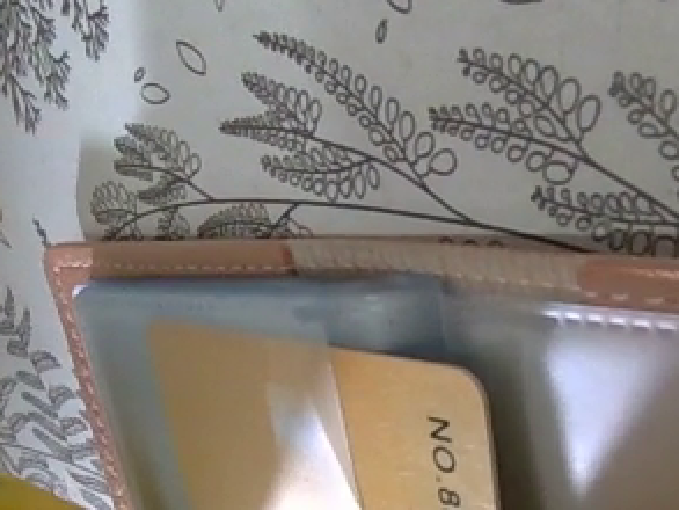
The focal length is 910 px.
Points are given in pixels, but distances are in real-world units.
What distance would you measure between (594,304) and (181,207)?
66 mm

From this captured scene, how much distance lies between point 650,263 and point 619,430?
0.015 metres

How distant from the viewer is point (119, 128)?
13.0cm

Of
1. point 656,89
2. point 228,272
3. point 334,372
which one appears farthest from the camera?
point 228,272

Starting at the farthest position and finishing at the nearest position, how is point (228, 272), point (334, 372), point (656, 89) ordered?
point (228, 272) → point (334, 372) → point (656, 89)

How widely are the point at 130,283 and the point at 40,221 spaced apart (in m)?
0.040

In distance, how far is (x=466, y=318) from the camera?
0.282 feet

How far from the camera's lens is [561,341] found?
7.7 cm

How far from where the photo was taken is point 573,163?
7.7 cm

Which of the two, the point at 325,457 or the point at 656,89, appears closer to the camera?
the point at 656,89

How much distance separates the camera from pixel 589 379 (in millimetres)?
76

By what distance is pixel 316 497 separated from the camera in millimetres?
102

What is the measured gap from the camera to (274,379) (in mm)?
102

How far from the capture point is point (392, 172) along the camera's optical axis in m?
0.094

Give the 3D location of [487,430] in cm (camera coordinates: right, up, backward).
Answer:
(1.3, -1.6, -8.0)

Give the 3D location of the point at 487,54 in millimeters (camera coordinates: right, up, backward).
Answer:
(13, 17, -81)

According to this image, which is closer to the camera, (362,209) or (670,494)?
(670,494)

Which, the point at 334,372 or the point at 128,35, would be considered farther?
the point at 128,35

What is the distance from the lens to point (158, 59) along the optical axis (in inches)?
4.68

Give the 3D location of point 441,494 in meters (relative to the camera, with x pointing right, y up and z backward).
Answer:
(0.010, -0.023, -0.086)

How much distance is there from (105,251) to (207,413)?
3.5 cm

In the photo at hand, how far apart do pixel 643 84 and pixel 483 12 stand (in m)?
0.017

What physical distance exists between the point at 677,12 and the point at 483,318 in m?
0.032
